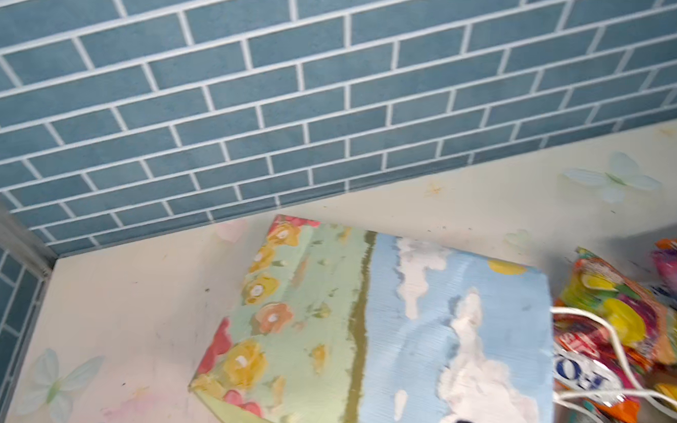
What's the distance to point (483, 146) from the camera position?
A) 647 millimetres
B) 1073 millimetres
A
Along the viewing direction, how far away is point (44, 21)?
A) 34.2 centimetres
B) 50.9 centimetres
A
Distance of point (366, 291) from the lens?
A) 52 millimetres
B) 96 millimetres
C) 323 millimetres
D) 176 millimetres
C
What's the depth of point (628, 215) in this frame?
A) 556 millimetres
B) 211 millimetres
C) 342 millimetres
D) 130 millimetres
A
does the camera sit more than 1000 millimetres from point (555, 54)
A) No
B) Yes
A
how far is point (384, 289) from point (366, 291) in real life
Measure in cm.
1.7 centimetres
